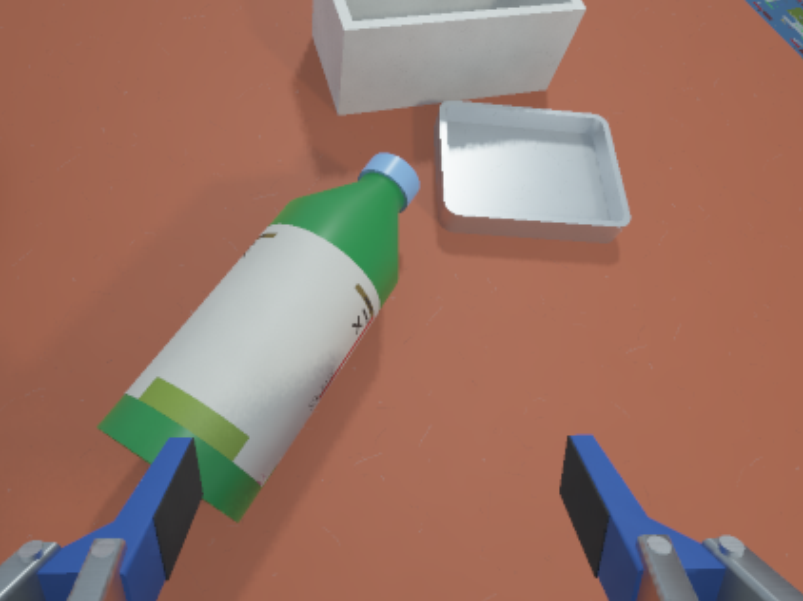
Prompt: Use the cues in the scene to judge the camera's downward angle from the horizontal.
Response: 62°

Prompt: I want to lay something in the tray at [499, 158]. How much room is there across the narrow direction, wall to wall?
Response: 8cm

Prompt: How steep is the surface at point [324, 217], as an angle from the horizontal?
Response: 9°

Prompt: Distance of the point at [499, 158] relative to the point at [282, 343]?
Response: 20cm

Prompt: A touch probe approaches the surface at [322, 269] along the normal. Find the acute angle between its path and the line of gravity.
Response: 15°

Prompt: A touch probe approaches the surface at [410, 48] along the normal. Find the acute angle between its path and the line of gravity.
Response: 90°

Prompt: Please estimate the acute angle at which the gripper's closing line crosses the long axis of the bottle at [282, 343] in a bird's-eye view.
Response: 59°

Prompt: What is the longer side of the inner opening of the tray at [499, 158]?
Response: 10cm

